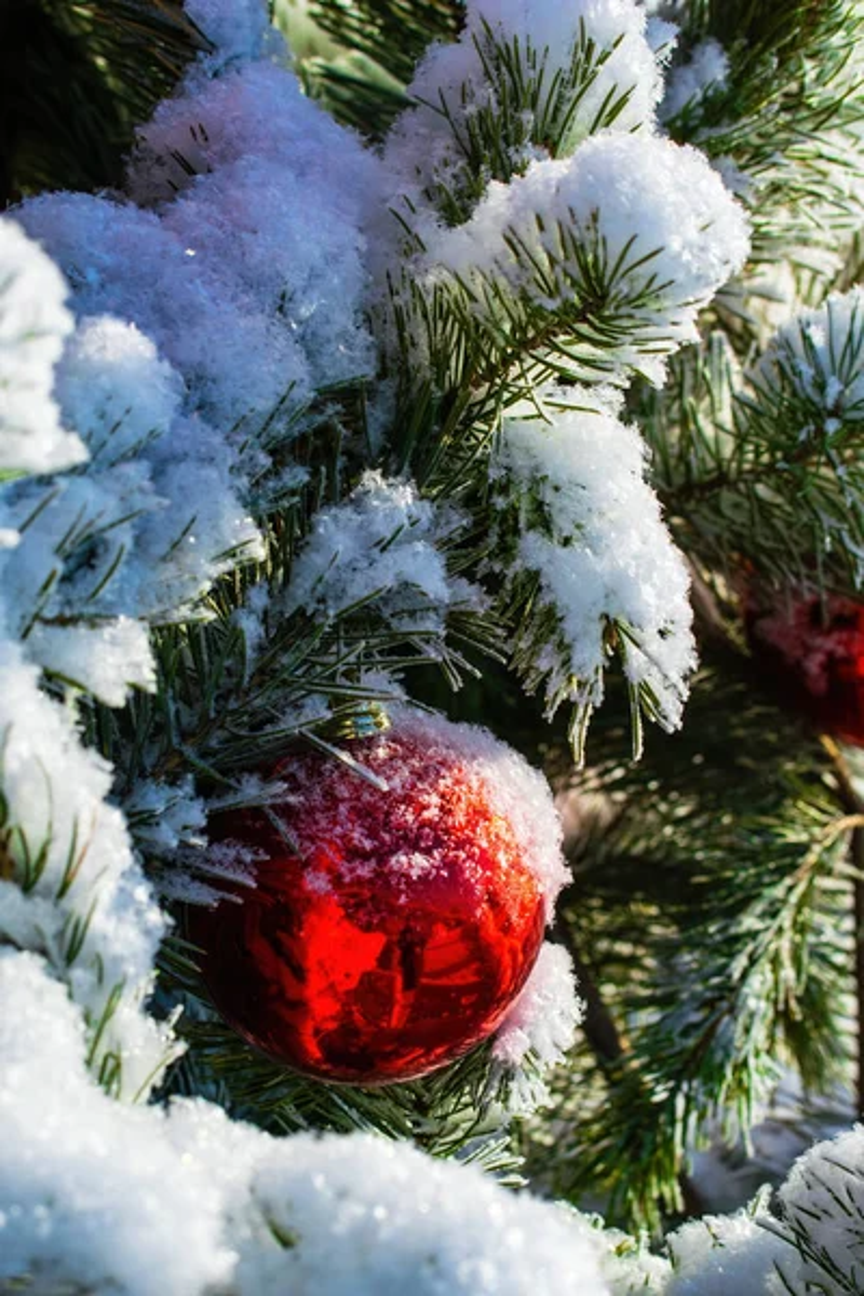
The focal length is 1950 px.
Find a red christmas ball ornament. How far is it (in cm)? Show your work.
Pixel: (385, 906)
Opposite edges: (255, 1044), (519, 759)
Apparent span = sqrt((519 - 255)^2 + (1044 - 759)^2) = 388 px
Actual span: about 8.0 cm
Depth = focal length * actual span / apparent span = 1950 * 8.0 / 388 = 40.2 cm
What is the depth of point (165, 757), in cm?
38.4
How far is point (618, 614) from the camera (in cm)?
41.0
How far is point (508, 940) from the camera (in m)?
0.409
